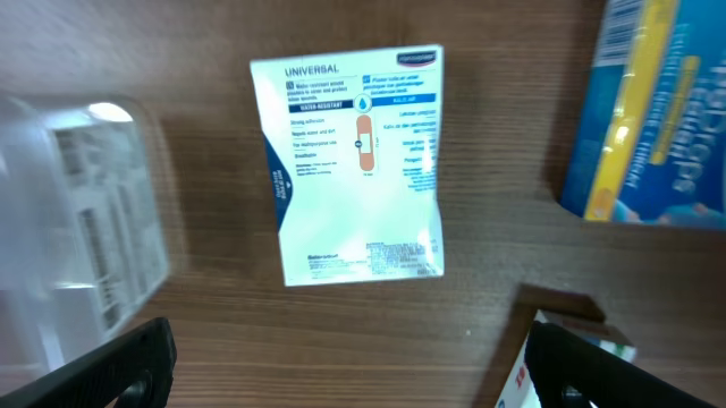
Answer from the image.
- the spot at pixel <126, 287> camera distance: 17.4 cm
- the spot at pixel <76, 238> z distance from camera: 14.5 cm
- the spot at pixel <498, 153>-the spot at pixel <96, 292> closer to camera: the spot at pixel <96, 292>
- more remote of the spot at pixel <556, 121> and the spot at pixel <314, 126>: the spot at pixel <556, 121>
